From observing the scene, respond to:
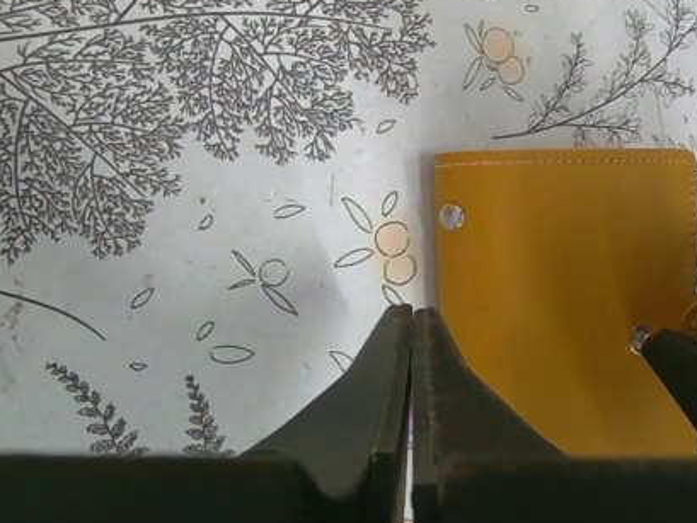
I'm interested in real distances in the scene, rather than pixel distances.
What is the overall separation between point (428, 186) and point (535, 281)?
0.04 meters

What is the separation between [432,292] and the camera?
190mm

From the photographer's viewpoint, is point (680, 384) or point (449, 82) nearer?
point (680, 384)

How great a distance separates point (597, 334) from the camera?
189mm

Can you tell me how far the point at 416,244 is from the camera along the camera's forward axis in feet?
0.61

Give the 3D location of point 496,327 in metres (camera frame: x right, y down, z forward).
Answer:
(0.037, 0.016, 0.181)

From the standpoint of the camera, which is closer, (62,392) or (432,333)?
(432,333)

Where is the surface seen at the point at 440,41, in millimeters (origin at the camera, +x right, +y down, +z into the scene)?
(24, -57, 187)

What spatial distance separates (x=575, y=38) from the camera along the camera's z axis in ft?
0.66

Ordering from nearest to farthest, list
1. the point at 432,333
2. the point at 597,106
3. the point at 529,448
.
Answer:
1. the point at 529,448
2. the point at 432,333
3. the point at 597,106

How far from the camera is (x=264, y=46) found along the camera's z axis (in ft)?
0.56

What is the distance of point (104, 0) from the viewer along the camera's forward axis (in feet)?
0.52

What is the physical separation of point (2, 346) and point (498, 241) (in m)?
0.11

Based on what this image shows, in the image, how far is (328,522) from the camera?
4.3 centimetres

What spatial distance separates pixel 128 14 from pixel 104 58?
0.036ft

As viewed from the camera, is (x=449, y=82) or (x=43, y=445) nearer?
(x=43, y=445)

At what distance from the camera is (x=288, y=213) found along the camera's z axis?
175 millimetres

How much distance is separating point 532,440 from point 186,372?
10.3 centimetres

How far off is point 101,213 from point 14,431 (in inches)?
1.86

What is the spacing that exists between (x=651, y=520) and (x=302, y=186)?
0.15m

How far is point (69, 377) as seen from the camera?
160 millimetres

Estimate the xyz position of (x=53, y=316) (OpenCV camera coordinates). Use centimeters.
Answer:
(-6.0, 1.1, 15.8)

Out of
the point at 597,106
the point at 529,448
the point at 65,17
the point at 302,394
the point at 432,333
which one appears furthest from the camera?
the point at 597,106
